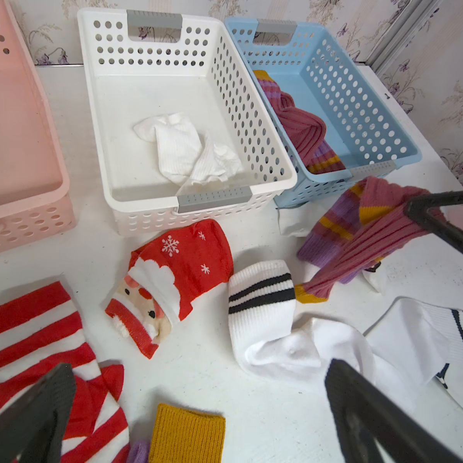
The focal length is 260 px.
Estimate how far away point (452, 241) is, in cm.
19.6
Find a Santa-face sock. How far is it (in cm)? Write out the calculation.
Position in the image: (182, 264)
Edge pixels: (119, 327), (219, 226)
Apparent span = sqrt((219 - 119)^2 + (327 - 226)^2) = 142 px
Real span: about 15.2 cm
Depth = focal length * real span / apparent span = 260 * 15.2 / 142 = 27.8 cm
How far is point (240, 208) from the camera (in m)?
0.323
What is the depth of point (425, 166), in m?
0.501
